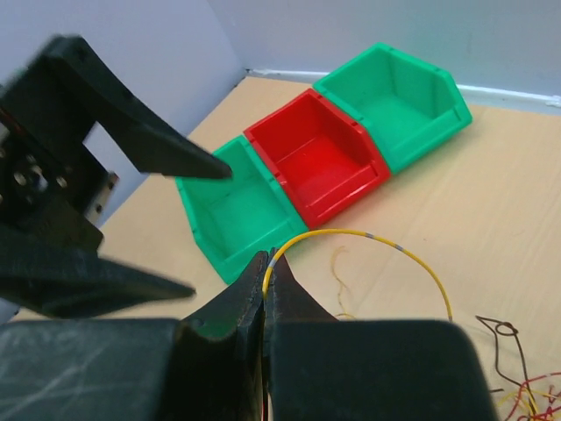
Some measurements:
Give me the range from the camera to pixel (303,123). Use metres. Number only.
0.519
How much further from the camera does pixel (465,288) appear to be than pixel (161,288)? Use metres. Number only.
0.145
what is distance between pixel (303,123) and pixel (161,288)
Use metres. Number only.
0.386
